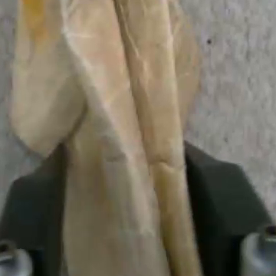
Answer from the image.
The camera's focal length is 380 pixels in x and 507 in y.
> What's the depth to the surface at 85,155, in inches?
4.6 inches
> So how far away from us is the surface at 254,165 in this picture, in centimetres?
15.3 centimetres
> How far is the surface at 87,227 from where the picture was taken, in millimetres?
116 millimetres
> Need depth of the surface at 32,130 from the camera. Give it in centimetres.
11.8 centimetres
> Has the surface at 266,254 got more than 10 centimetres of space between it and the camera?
no
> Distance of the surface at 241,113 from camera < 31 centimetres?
yes
